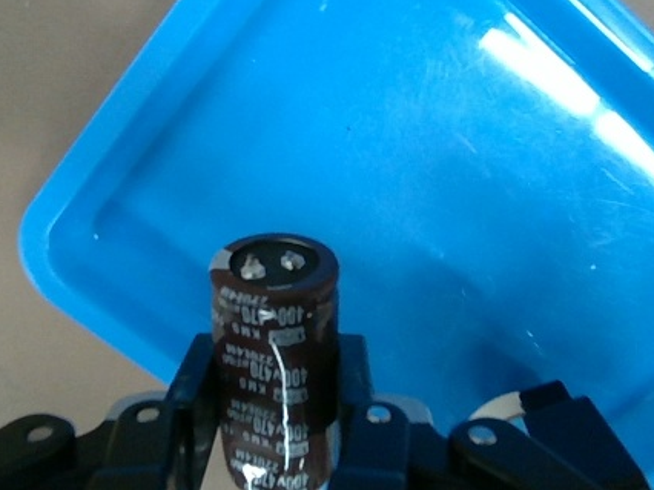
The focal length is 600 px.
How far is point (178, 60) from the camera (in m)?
0.247
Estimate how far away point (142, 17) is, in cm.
26.8
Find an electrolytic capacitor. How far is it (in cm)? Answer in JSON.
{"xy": [274, 367], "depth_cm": 13.3}
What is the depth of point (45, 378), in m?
0.330
